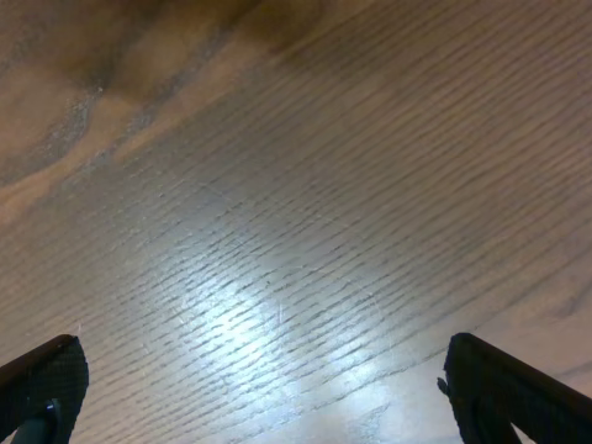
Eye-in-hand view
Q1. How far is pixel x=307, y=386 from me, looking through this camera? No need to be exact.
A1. Depth: 21 cm.

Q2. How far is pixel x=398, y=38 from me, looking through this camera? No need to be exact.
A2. Depth: 16 cm.

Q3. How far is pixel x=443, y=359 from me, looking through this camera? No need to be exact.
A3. Depth: 21 cm.

